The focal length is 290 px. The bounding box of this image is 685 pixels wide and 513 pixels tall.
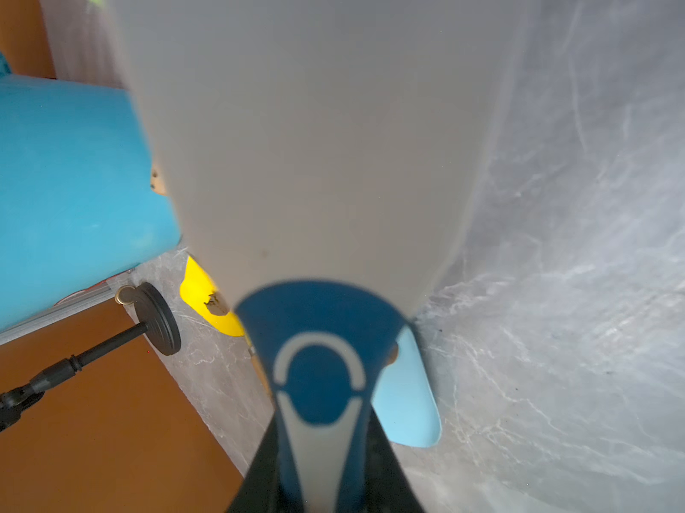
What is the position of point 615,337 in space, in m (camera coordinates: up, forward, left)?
(-0.030, 0.120, -0.107)

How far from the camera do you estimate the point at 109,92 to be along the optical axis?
23.9 cm

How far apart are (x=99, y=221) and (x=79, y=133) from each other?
62 mm

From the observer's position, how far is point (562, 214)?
116 millimetres

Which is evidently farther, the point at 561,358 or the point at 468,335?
the point at 468,335

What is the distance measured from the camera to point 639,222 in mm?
105

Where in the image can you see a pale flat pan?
(316, 156)

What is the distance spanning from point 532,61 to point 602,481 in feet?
0.572

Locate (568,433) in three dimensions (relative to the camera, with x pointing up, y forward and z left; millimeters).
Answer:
(-78, 143, -106)

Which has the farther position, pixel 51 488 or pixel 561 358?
pixel 51 488

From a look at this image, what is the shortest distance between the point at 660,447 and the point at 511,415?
2.02 inches

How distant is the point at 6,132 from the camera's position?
0.561ft

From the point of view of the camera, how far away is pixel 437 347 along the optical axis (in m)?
0.168

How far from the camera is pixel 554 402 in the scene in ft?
0.465

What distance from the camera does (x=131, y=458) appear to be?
0.469 metres

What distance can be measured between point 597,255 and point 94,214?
30.2 cm

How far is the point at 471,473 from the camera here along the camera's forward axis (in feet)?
0.605

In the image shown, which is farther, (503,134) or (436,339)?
(436,339)
